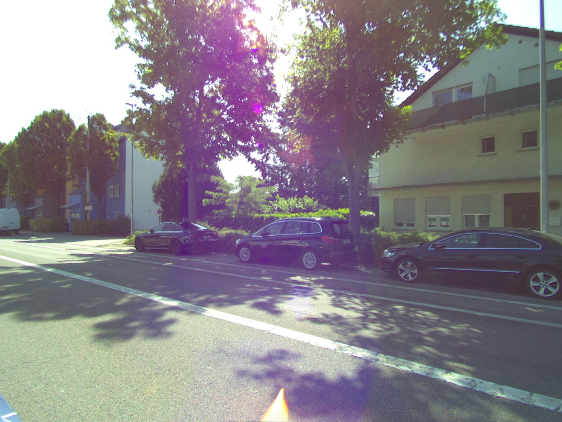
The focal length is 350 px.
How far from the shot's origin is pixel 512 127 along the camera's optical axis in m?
16.5

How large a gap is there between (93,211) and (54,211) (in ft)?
36.8

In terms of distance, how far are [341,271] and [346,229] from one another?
4.41 ft

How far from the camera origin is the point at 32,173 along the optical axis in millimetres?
35262

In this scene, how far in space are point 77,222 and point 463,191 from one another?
101 feet

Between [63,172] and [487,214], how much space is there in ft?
134

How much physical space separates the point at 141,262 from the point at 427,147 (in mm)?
15372

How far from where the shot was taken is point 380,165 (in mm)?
21085

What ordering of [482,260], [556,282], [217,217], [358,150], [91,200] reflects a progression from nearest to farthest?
[556,282] → [482,260] → [358,150] → [217,217] → [91,200]

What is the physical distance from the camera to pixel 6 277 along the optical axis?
321 inches

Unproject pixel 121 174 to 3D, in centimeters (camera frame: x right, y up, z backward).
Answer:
(-1605, 359, -3422)

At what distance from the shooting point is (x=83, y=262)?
37.9 feet

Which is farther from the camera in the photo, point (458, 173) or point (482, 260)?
point (458, 173)

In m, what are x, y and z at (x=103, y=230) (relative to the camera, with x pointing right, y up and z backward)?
(-16.43, -1.74, -31.48)

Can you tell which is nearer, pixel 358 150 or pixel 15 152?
pixel 358 150

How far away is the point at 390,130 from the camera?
1222cm

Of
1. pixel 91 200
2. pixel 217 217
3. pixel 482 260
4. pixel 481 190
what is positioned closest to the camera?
pixel 482 260

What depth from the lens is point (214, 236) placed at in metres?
15.7

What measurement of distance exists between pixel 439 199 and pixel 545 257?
467 inches

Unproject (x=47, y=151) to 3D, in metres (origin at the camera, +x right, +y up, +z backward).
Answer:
(-24.54, 6.09, -35.36)

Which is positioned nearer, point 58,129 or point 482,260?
point 482,260

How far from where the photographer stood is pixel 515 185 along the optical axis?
1636 cm

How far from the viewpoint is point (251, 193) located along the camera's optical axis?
22826mm
